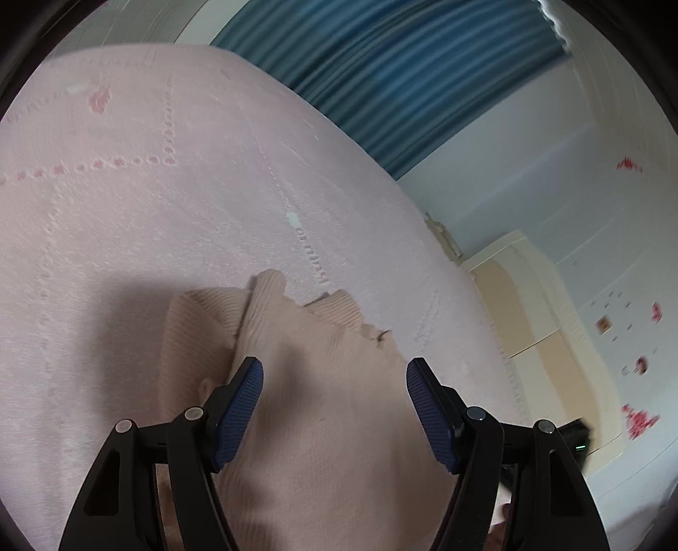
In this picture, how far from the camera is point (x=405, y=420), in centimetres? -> about 27.7 centimetres
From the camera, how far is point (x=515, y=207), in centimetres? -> about 182.6 centimetres
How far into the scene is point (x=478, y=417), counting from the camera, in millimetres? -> about 69 millimetres
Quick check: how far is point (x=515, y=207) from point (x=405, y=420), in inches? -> about 92.5 inches
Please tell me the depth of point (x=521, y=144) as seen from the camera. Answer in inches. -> about 62.1 inches
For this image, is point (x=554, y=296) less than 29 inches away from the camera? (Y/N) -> N
